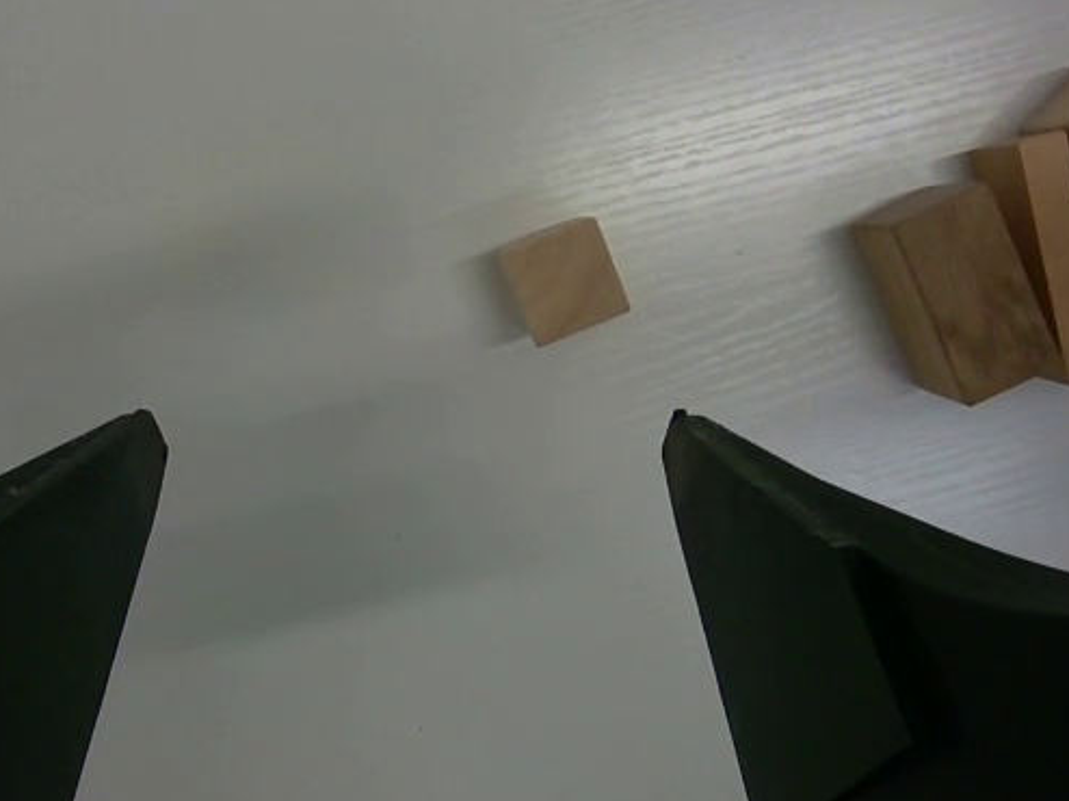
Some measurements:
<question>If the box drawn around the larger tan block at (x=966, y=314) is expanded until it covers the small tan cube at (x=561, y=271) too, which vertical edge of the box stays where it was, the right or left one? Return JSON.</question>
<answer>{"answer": "right"}</answer>
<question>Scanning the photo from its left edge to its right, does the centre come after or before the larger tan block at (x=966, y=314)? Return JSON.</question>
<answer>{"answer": "before"}</answer>
